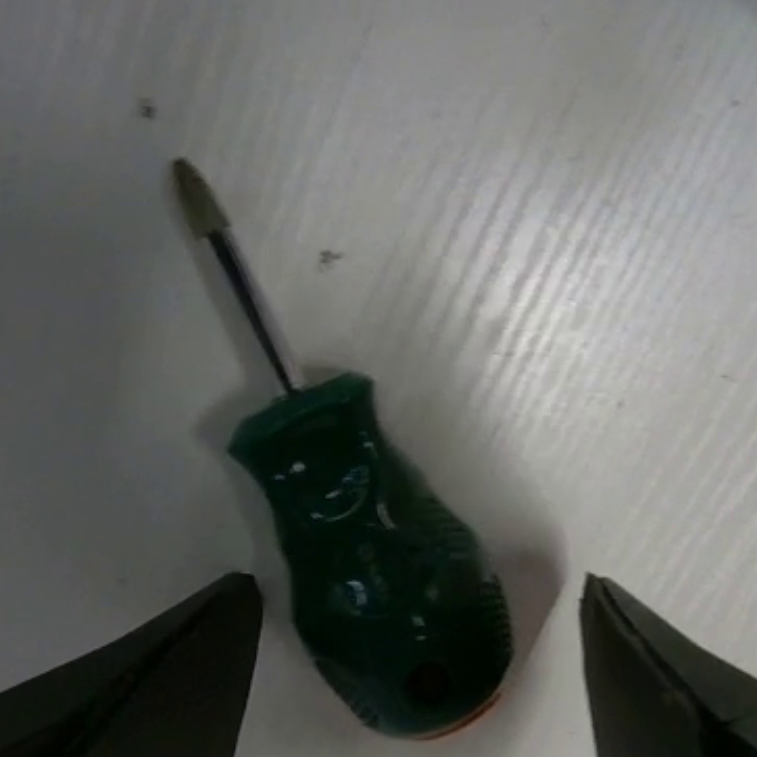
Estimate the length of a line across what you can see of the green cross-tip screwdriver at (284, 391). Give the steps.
True size ≈ 9.9 cm
Endpoints: (171, 174), (460, 727)
Apparent size = sqrt((460 - 171)^2 + (727 - 174)^2) = 624 px
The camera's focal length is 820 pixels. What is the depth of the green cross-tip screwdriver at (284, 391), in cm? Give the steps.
Depth = focal length * true size / apparent size = 820 * 9.9 / 624 = 13.0 cm
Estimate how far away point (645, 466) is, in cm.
15.7
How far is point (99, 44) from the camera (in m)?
0.120
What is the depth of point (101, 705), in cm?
8.7
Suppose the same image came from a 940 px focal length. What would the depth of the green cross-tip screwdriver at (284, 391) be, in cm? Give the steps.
Depth = focal length * true size / apparent size = 940 * 9.9 / 624 = 14.9 cm
